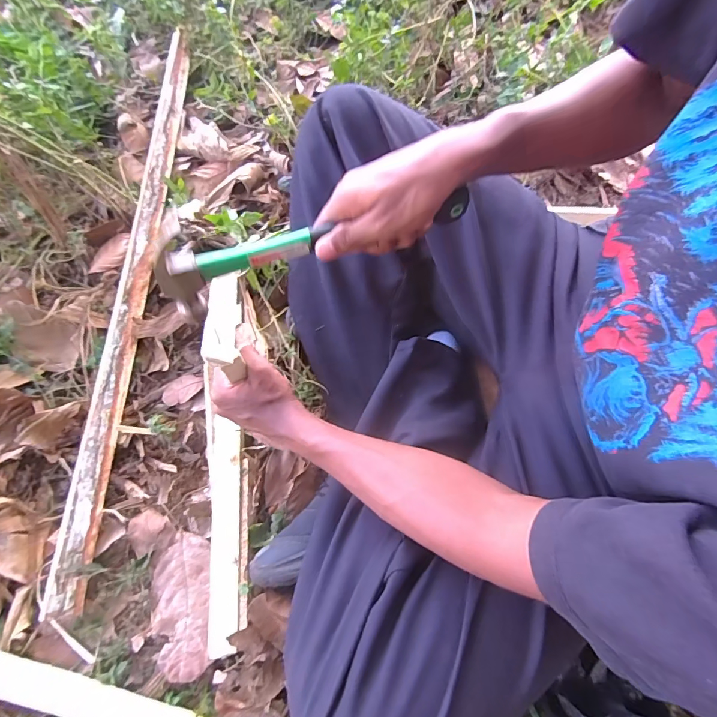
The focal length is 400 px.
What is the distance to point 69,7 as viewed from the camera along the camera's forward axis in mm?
901

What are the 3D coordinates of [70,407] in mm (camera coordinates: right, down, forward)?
(-385, 65, 532)

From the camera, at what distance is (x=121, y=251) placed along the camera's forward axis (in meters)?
0.66

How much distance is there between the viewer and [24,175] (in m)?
0.56

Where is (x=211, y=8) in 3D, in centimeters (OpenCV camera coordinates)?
(-25.9, -61.6, 70.2)

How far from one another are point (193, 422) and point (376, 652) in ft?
1.30

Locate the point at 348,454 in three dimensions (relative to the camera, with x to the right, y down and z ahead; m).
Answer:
(-0.009, 0.089, 0.366)

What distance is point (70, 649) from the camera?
465mm

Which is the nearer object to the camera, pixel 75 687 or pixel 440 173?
pixel 440 173

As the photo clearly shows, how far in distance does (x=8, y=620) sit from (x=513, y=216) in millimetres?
741

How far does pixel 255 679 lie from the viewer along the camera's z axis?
0.42 m

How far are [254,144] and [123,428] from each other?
528mm

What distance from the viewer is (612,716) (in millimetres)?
338

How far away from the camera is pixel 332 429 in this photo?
398 mm

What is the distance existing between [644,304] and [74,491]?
0.64 metres

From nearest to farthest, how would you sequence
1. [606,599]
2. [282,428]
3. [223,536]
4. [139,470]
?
1. [606,599]
2. [282,428]
3. [223,536]
4. [139,470]

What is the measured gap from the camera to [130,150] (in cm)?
74.8

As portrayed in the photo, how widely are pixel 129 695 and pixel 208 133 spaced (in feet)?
2.71

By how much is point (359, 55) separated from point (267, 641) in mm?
804

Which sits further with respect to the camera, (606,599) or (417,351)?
(417,351)

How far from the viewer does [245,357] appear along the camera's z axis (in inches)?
16.47

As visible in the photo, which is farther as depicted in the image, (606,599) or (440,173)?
(440,173)

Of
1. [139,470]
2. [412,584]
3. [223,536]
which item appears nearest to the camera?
[412,584]
